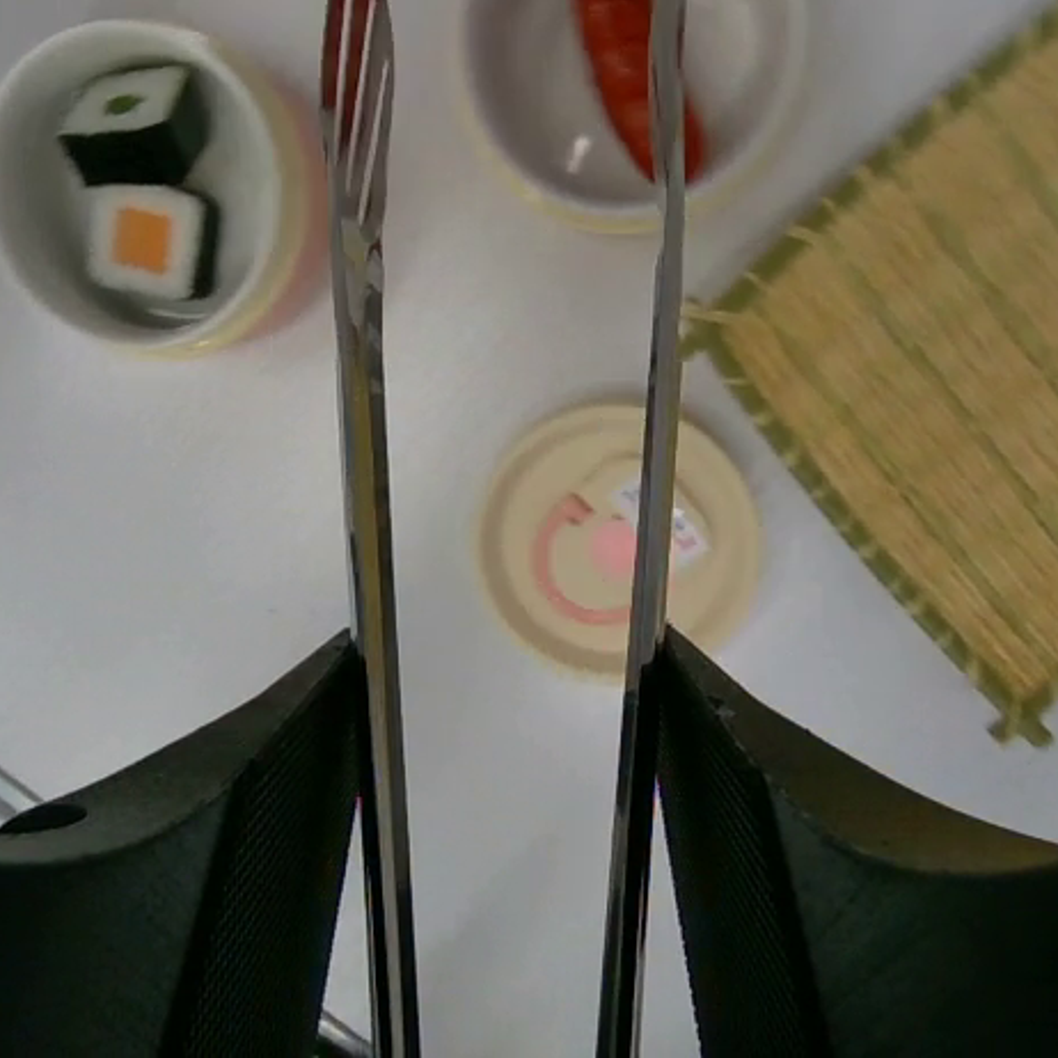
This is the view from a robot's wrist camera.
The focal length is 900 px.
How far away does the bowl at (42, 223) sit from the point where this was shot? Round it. 33 cm
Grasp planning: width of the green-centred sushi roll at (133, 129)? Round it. 5 cm
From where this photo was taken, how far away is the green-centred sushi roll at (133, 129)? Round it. 30 cm
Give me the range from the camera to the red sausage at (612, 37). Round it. 29 cm
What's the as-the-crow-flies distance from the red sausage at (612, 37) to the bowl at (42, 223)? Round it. 21 cm
